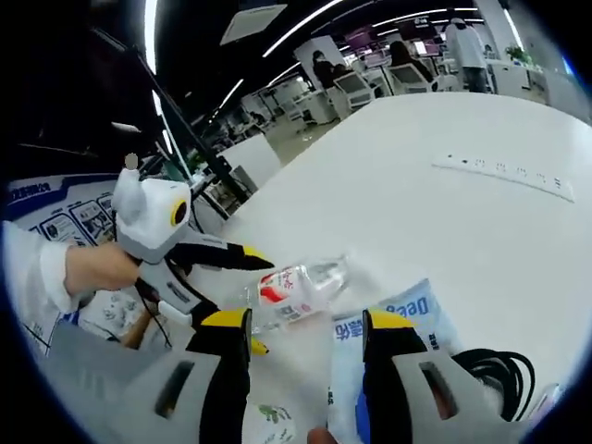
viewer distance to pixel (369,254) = 23 cm
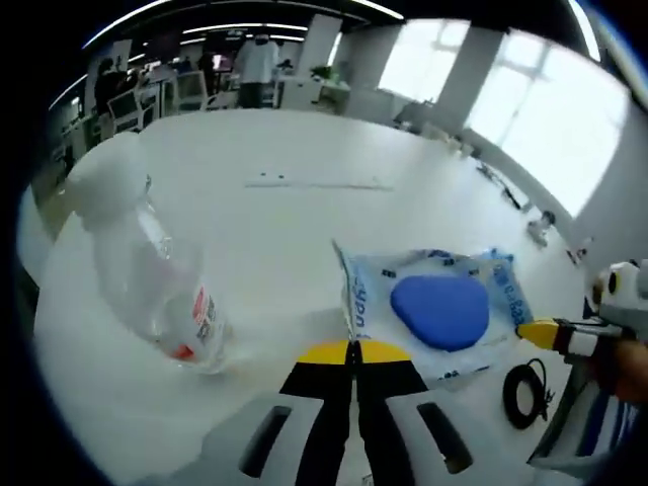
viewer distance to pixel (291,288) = 22 cm
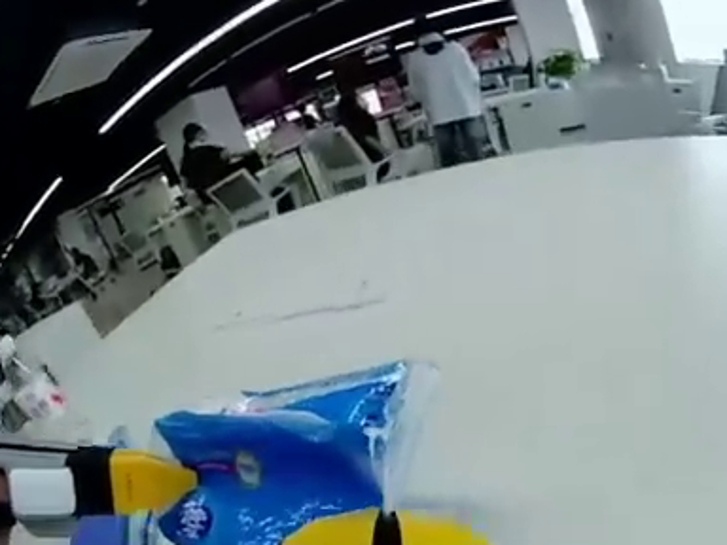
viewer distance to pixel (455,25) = 489 cm
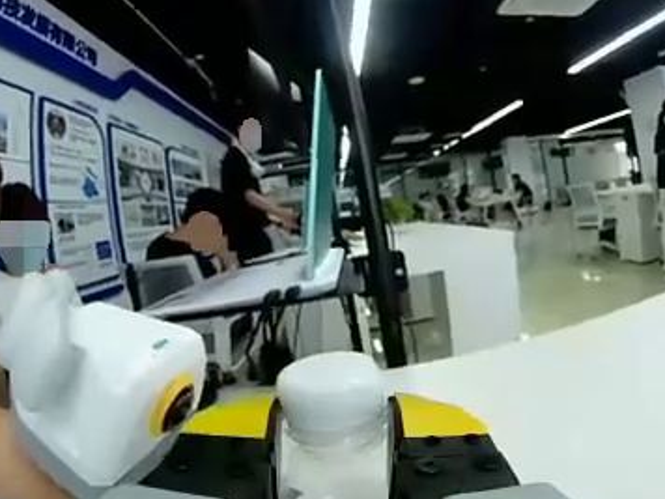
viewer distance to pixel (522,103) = 441 cm
